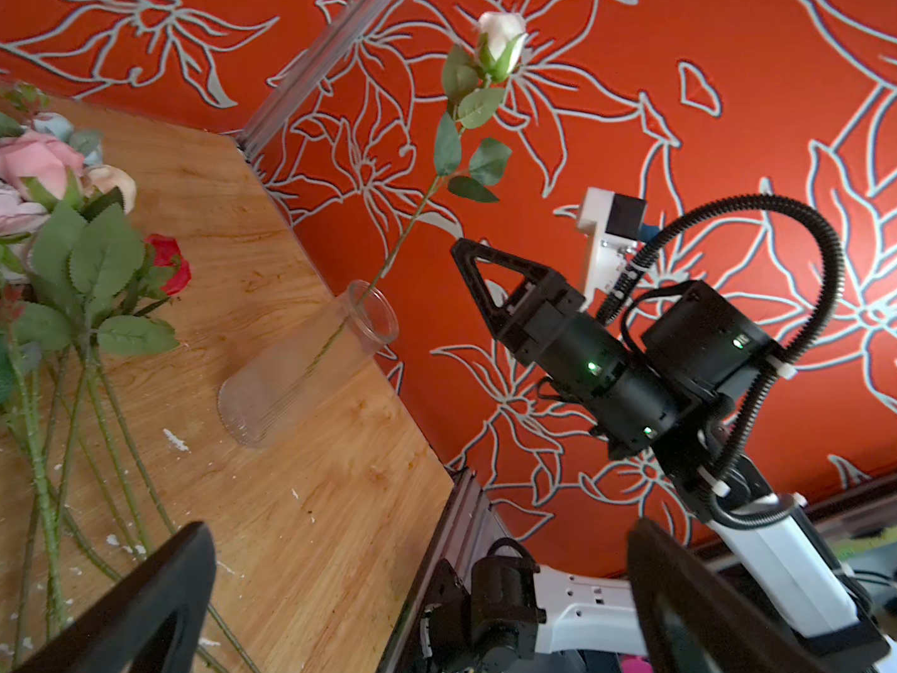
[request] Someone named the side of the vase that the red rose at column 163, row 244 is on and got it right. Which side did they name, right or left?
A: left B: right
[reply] A
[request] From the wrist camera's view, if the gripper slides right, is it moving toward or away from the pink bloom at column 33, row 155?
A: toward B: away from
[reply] B
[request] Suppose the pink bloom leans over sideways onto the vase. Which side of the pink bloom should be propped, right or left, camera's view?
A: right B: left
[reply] A
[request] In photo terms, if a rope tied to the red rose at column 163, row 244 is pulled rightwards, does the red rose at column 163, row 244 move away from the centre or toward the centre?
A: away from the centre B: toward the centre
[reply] B
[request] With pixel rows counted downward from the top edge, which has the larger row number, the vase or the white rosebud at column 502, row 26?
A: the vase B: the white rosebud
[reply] A
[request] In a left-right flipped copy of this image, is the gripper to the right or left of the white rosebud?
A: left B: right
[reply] B
